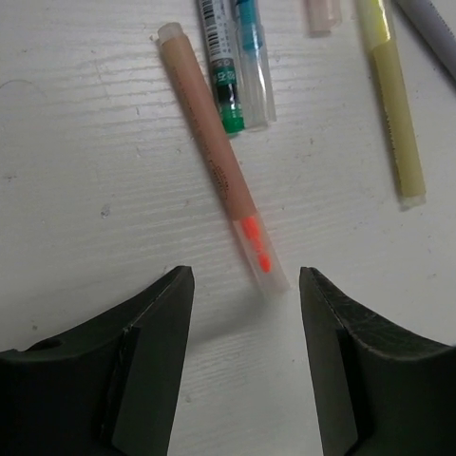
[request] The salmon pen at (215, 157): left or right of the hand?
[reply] left
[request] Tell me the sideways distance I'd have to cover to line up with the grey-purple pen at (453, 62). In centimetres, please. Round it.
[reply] right: 11 cm
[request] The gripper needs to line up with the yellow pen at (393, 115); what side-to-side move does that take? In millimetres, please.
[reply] right: 72 mm
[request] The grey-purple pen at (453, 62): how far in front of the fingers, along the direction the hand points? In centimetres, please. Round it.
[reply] approx. 11 cm
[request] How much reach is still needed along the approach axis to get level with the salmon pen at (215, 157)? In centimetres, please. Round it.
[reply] approx. 4 cm
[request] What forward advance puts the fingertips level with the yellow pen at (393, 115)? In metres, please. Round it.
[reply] approx. 0.08 m
